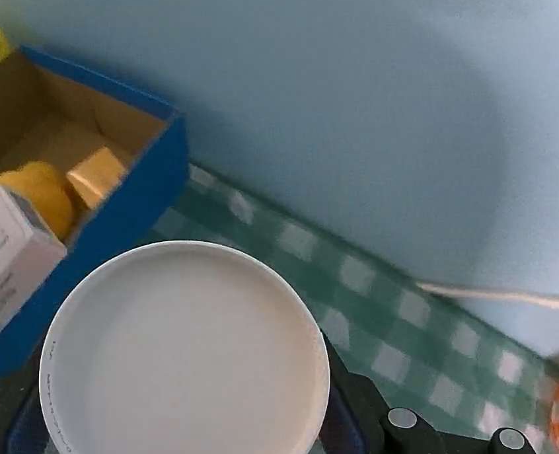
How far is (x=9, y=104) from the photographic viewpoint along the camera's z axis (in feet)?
1.219

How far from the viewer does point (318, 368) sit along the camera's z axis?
9.3 centimetres

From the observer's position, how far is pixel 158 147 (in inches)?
13.06

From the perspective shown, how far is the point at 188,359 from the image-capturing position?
0.090 meters

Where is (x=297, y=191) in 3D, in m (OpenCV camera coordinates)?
(0.018, -0.036, 0.413)

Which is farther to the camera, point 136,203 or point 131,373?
point 136,203

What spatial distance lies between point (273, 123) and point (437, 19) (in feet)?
0.598

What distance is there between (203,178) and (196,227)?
0.061 meters

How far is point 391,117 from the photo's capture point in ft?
0.973

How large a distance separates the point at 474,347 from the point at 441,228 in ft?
0.524

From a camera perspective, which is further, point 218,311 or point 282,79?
point 282,79

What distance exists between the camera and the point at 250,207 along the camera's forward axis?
44.2cm

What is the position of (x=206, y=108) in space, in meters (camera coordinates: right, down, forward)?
(-0.068, -0.115, 0.377)

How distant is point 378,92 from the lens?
28.5 centimetres

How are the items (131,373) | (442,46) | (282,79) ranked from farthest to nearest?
(282,79), (442,46), (131,373)

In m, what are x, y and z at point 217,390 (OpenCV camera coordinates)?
(-0.013, 0.038, 0.088)

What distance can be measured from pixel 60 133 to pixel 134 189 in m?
0.187

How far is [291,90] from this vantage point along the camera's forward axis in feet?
1.046

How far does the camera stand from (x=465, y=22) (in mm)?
204

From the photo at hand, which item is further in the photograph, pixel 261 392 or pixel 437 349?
pixel 437 349

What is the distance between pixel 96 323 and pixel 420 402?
385mm

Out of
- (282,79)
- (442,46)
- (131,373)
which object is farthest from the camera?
(282,79)

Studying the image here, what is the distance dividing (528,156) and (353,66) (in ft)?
0.475
